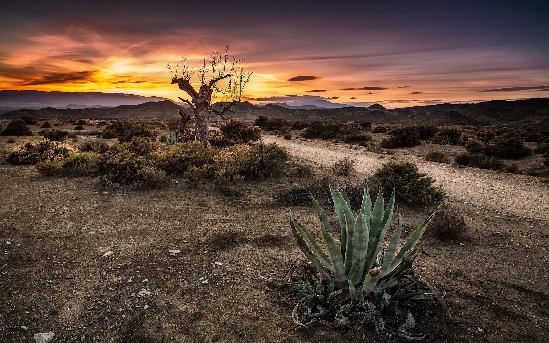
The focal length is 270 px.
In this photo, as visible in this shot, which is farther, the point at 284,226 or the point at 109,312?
the point at 284,226

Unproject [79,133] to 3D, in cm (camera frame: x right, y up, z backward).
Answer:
(-1715, 337, -2409)

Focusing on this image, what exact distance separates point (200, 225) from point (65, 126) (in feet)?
124

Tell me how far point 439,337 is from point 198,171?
7.04 meters

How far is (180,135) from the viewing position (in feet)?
58.5

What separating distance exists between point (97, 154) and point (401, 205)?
29.2 ft

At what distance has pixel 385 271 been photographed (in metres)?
2.93

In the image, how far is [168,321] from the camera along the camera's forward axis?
2863mm

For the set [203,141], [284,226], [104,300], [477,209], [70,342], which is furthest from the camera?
[203,141]

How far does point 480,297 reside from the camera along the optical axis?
10.8 ft

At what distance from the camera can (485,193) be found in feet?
27.1

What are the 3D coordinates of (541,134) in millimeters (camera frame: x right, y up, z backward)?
(22486, 3147, -23047)

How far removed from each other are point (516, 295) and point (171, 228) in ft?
17.6

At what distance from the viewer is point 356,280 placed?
292 cm

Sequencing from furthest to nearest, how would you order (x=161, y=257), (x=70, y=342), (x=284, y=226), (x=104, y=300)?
(x=284, y=226) → (x=161, y=257) → (x=104, y=300) → (x=70, y=342)

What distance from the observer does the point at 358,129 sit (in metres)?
30.9

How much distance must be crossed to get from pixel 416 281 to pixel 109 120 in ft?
198

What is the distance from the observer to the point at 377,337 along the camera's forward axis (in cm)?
264

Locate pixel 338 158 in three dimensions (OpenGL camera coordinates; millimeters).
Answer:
(3414, 710, -14602)

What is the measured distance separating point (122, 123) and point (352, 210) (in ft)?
88.4

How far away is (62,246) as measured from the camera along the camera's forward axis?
4406 millimetres

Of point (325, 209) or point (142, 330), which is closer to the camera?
point (142, 330)

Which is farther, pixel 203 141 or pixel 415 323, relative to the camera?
pixel 203 141
